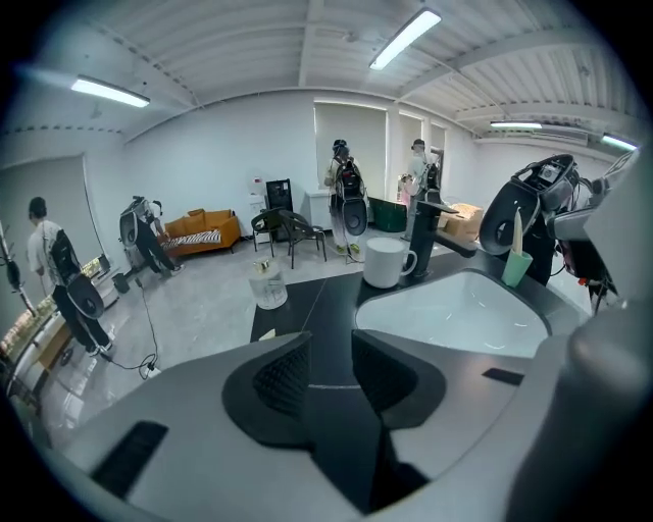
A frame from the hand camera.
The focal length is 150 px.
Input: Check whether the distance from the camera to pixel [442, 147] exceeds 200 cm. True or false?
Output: true
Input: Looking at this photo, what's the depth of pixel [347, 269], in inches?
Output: about 70.5 in
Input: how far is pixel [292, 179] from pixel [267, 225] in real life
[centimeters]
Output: about 110.9 cm
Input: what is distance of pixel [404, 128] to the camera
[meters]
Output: about 2.593 m
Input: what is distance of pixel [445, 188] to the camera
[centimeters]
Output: about 334.1 cm
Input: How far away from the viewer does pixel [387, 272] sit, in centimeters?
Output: about 30.4 cm
